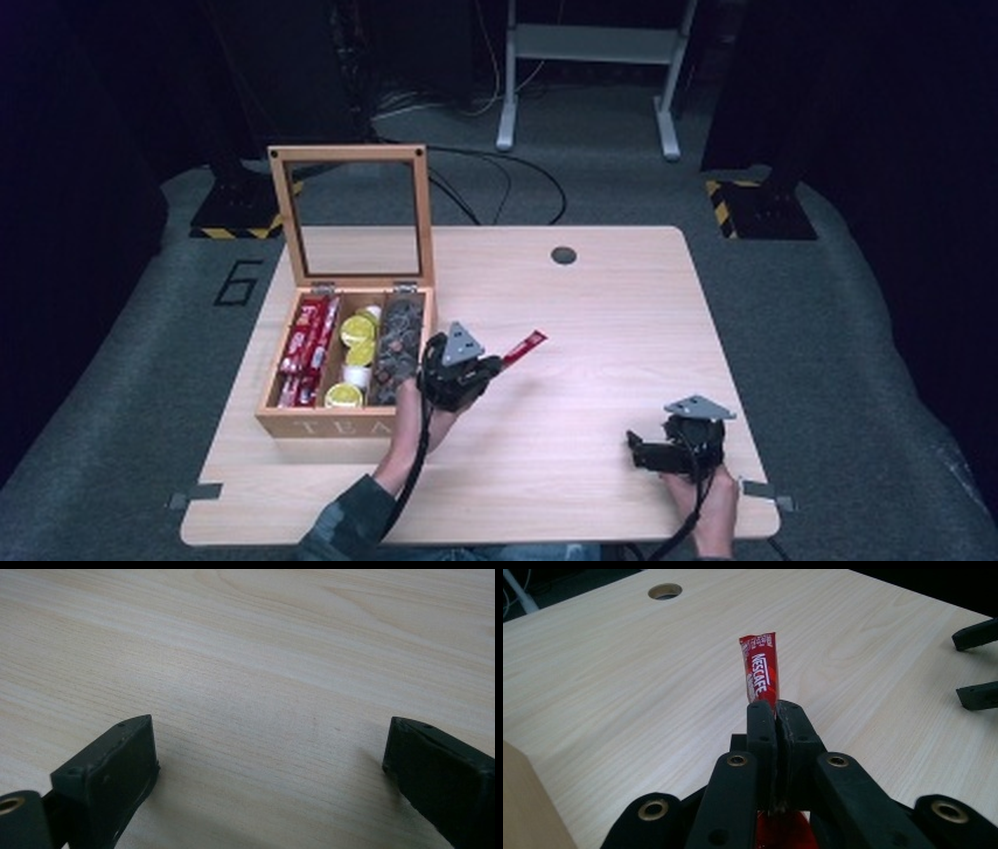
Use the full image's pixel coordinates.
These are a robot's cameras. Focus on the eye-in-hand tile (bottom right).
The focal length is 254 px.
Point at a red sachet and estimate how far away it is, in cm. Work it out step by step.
Pixel: (760, 672)
Endpoints: (746, 676), (777, 672)
Span in pixels = √((777 − 746)² + (676 − 672)²) = 31 px
True span ≈ 1.8 cm
Depth = focal length × true span / span in pixels = 254 × 1.8 / 31 = 14.7 cm
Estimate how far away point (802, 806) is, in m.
0.083
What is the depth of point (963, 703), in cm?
22.9
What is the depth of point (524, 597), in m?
1.424
